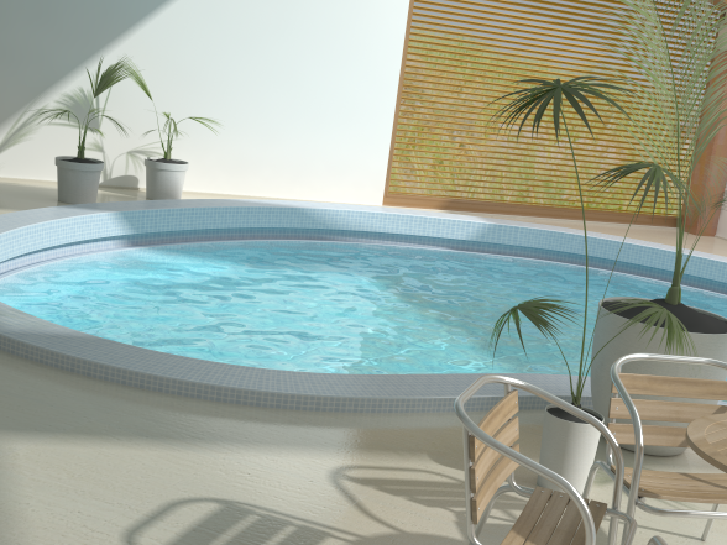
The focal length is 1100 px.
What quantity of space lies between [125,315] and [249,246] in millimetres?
2935

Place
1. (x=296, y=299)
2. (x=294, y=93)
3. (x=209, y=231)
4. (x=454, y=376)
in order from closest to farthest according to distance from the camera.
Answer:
(x=454, y=376), (x=296, y=299), (x=209, y=231), (x=294, y=93)

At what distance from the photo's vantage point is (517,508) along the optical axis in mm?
4288

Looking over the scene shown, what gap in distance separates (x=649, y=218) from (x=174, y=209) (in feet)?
20.9

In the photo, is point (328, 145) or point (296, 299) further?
point (328, 145)

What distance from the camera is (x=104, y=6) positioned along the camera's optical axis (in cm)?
1035

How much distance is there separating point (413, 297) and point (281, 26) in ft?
11.7

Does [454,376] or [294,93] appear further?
[294,93]

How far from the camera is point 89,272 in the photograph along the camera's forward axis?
8345 millimetres

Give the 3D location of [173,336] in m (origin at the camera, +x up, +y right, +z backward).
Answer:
(-0.41, -1.19, -6.95)

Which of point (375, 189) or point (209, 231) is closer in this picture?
point (209, 231)

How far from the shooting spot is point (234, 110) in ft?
36.2

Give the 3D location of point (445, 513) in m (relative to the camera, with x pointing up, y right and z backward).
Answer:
(-0.92, 0.31, -4.16)

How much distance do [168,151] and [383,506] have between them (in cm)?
683

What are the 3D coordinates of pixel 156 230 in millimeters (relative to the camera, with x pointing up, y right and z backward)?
(359, -1777, -9532)

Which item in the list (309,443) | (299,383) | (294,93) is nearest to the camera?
(309,443)

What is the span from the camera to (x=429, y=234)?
1120 centimetres

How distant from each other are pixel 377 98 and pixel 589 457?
7.59 metres

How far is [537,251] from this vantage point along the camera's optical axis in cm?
1150

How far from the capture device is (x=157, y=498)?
13.1ft

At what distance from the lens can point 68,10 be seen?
1025cm

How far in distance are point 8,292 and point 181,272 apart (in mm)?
1576

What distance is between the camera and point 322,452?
182 inches
